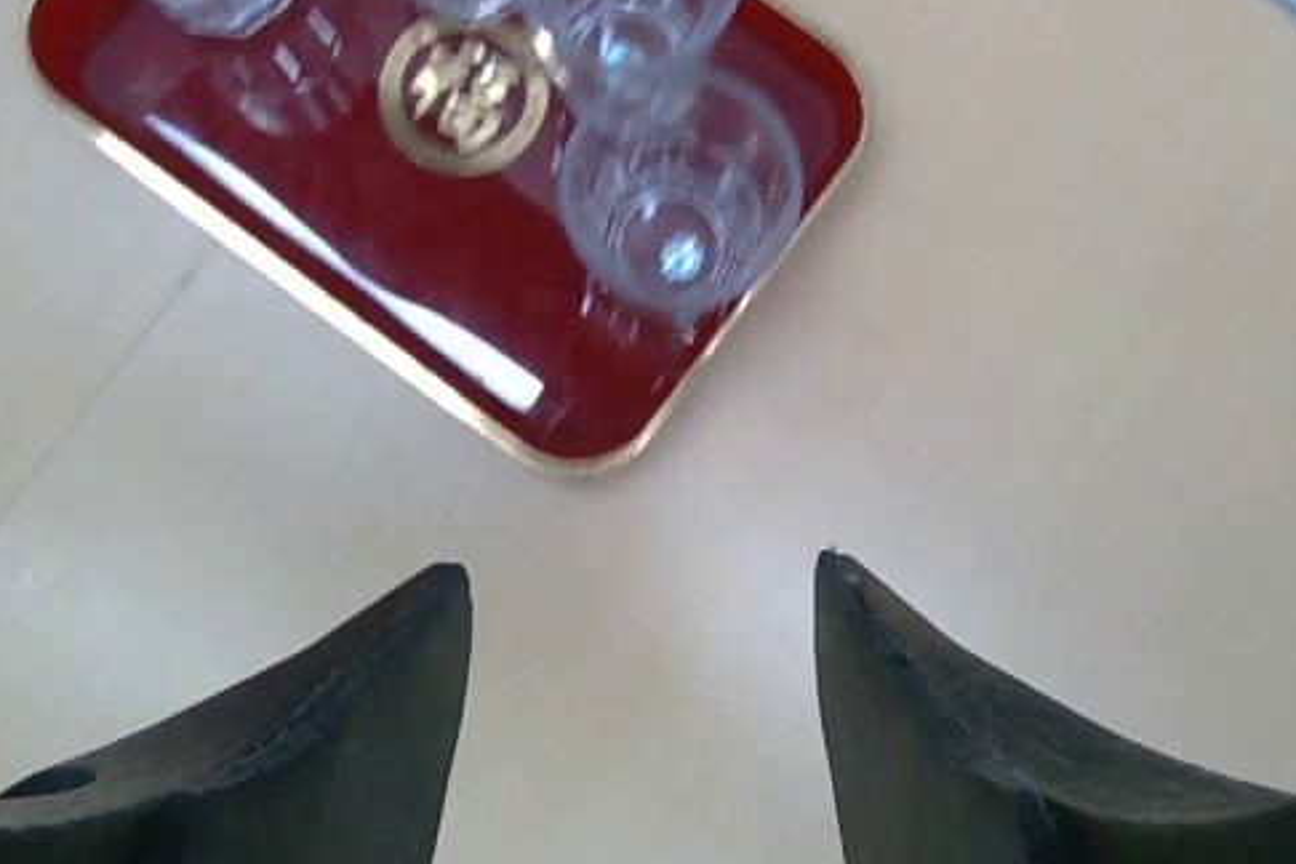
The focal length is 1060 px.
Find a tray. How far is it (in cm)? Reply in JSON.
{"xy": [308, 140], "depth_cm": 34.0}
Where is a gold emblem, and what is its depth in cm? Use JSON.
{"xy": [462, 92], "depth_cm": 34.3}
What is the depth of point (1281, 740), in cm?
34.3
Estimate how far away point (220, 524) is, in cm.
33.5
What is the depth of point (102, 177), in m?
0.340
